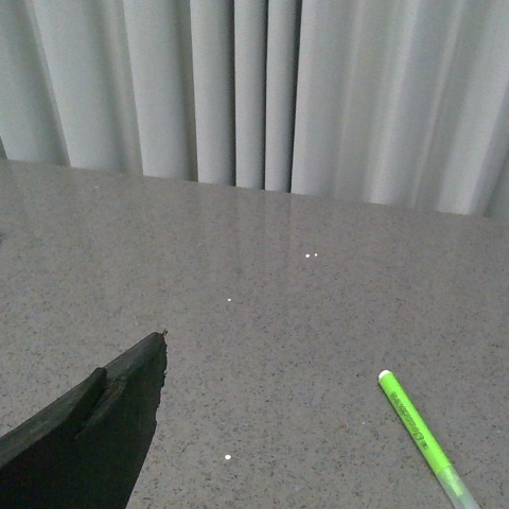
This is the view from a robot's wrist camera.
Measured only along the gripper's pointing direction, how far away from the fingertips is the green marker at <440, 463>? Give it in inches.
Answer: 4.6
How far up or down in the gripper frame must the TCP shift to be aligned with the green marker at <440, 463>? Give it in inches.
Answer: down by 8.6
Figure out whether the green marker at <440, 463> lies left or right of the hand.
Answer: right
